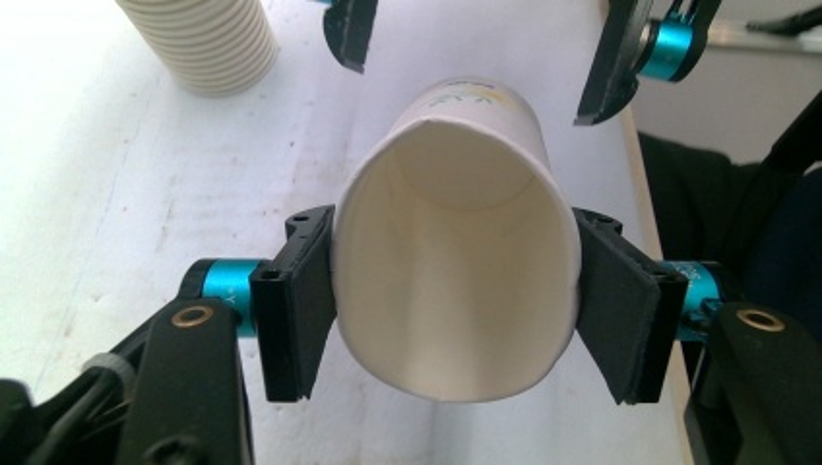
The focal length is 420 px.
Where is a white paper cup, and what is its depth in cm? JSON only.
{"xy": [458, 237], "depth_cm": 15.1}
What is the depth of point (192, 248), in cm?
23.0
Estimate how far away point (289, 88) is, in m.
0.28
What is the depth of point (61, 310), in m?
0.22
